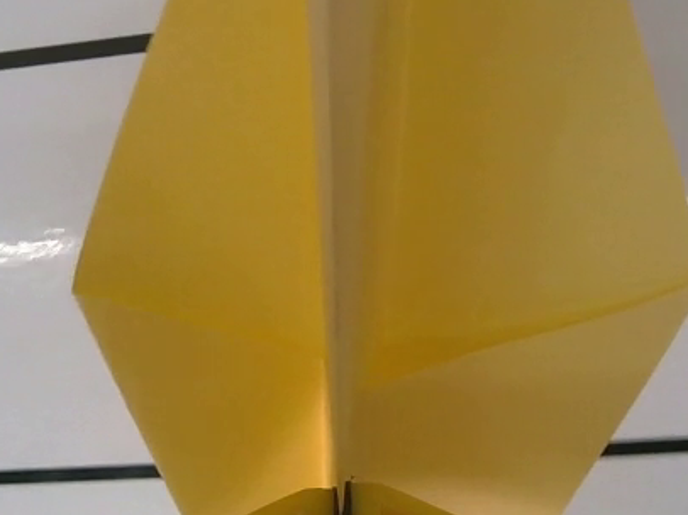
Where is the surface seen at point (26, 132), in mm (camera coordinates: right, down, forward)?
(-74, -29, 153)

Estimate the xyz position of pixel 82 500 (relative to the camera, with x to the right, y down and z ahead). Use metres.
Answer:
(-0.065, 0.061, 0.163)

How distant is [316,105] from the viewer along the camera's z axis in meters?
0.140

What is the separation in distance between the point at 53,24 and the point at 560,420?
13.9 cm

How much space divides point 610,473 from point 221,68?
0.125 meters

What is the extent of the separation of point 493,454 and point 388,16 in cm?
8.9

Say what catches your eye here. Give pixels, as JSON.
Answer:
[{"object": "paper plane", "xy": [380, 204]}]

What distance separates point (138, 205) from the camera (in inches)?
5.67

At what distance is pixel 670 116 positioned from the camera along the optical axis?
142mm

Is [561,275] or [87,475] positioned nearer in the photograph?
[561,275]

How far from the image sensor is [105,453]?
0.161 metres

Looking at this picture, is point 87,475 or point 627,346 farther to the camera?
point 87,475

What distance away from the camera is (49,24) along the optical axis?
5.91 inches

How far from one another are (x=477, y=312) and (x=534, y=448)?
0.096 ft

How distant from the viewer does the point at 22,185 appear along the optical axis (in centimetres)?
15.5

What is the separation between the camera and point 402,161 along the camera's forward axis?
0.136m

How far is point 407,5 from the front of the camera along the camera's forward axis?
135mm

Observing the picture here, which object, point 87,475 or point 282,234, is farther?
point 87,475
